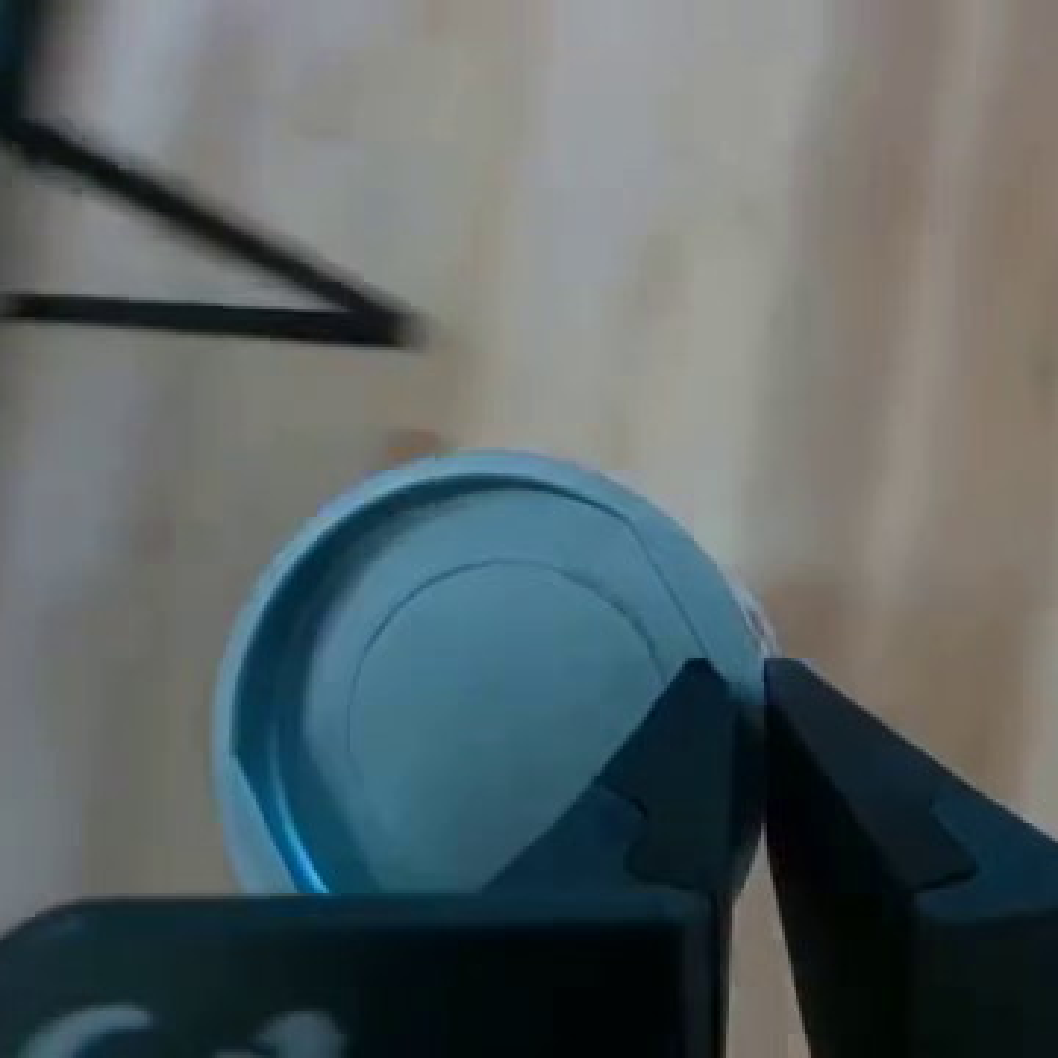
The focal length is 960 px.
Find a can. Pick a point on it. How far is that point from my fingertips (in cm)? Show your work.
Where the fingertips would meet: pixel (744, 704), depth: about 11.0 cm
Can: pixel (486, 603), depth: about 11.4 cm
Ahead = object depth - fingertip depth = 11.4 - 11.0 = 0.4 cm
Right of the fingertips: about -3.0 cm
Down from the fingertips: about -1.1 cm
Distance = sqrt(ahead^2 + right^2 + down^2) = sqrt(0.4^2 + (-3.0)^2 + (-1.1)^2) = 3.2 cm
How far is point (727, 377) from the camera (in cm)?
26.6
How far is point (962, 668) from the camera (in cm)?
23.7
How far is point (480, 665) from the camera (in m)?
0.114
